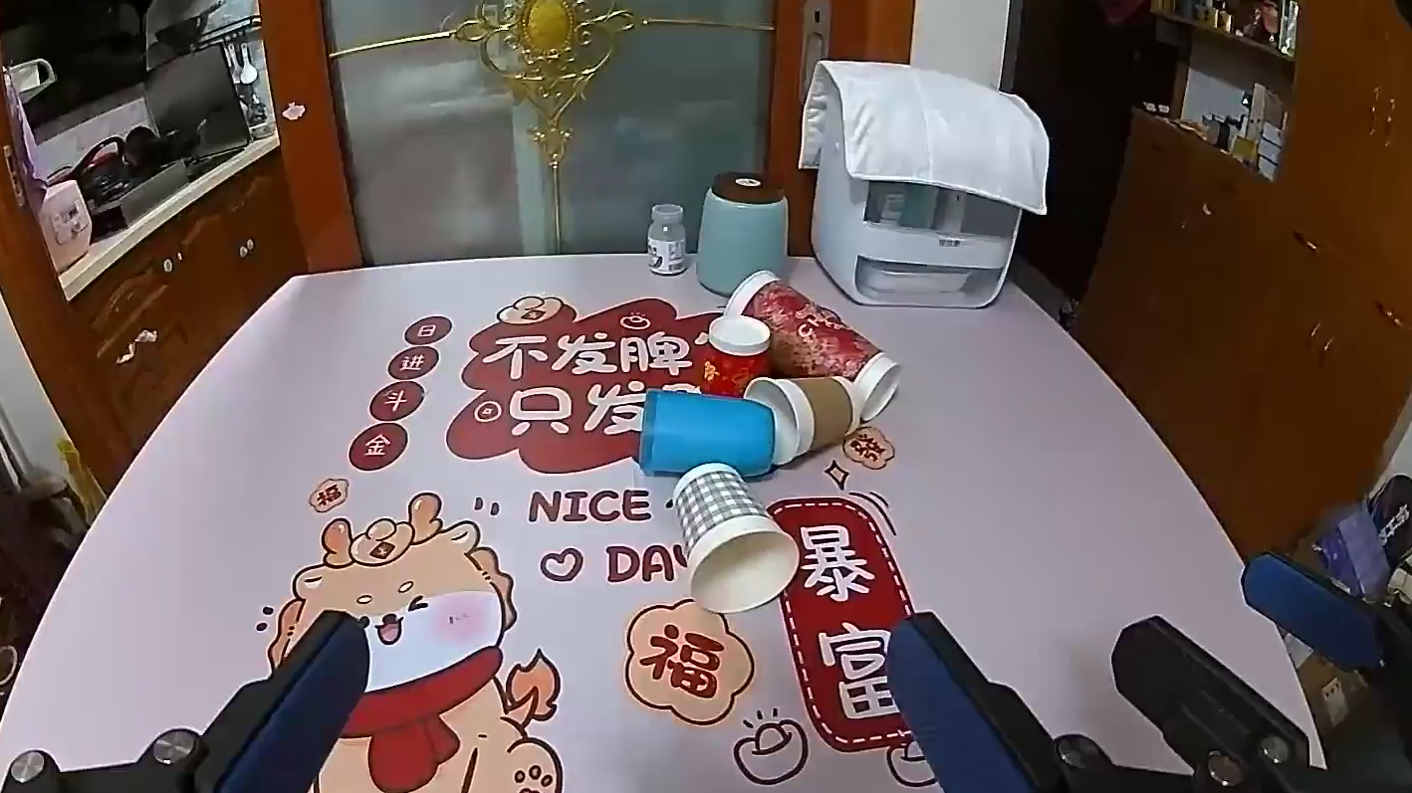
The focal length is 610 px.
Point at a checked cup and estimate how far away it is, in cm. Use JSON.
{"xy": [729, 533], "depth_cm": 36.0}
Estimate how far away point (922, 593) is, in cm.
39.9
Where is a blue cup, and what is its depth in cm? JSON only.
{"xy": [703, 435], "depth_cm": 45.3}
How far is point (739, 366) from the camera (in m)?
0.515
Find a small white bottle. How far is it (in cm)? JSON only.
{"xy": [669, 243], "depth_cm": 74.9}
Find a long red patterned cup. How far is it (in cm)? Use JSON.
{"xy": [815, 341], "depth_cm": 53.8}
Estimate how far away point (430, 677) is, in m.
0.359
